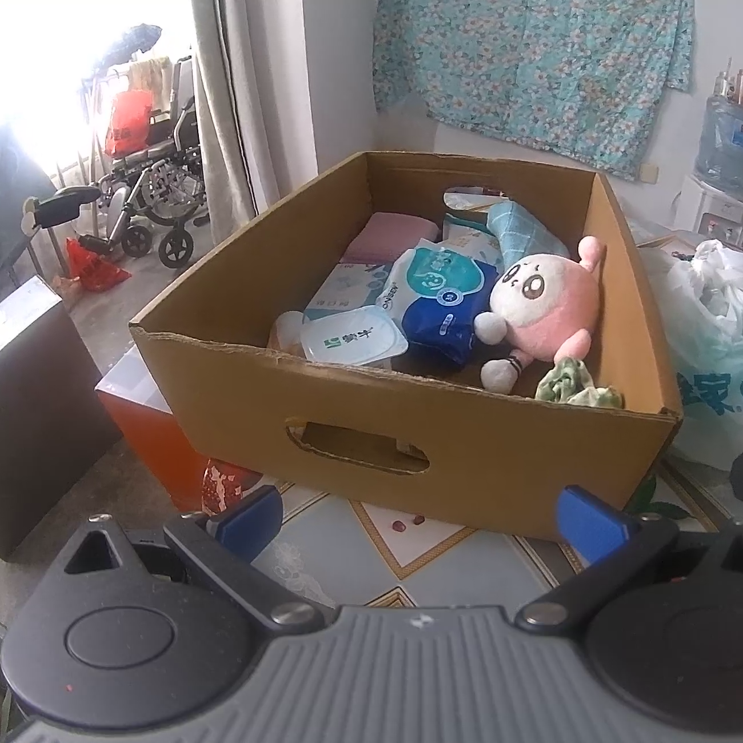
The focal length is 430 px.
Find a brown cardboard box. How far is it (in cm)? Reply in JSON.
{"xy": [490, 456], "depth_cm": 20.0}
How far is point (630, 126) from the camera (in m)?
1.418
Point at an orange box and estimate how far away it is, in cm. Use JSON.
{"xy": [153, 422], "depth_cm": 41.5}
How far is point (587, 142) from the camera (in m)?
1.541
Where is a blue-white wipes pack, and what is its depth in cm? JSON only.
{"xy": [445, 298], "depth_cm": 33.8}
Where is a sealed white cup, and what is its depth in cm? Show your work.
Pixel: (352, 343)
Edge pixels: (303, 351), (400, 330)
Span in the image = √((400 − 303)² + (351 − 330)²) = 99 px
Physical span ≈ 6.4 cm
Distance from the camera = focal length × physical span ÷ span in the image = 430 × 6.4 ÷ 99 = 27.8 cm
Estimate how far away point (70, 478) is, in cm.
77.9
